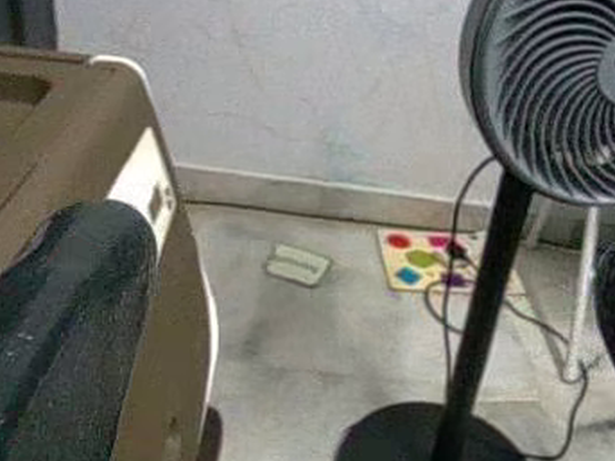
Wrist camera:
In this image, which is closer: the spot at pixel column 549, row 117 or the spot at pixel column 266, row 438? The spot at pixel column 549, row 117.
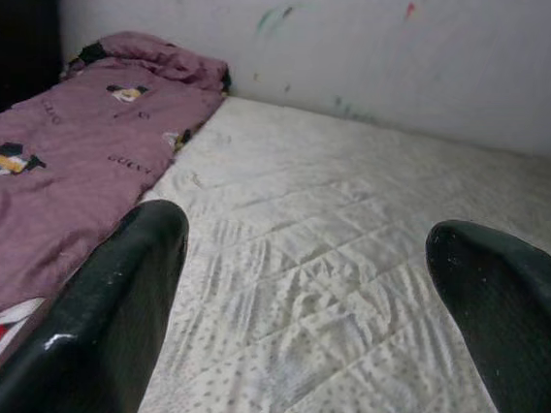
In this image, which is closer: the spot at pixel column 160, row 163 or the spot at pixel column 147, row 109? The spot at pixel column 160, row 163.
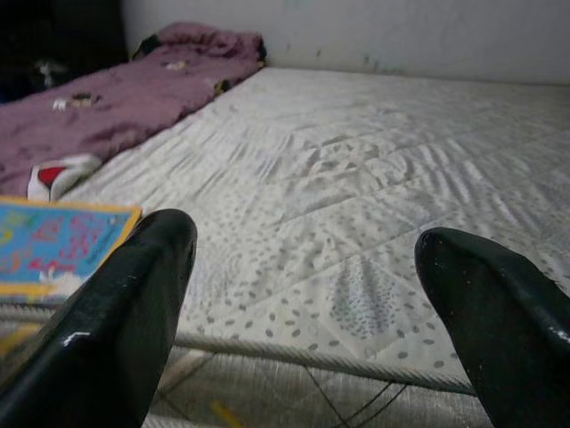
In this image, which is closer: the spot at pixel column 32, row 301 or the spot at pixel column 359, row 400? The spot at pixel column 359, row 400.
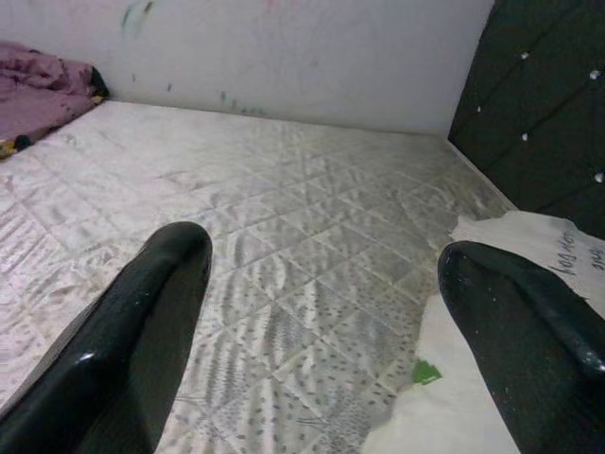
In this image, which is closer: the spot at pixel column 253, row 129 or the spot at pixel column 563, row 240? The spot at pixel column 563, row 240.
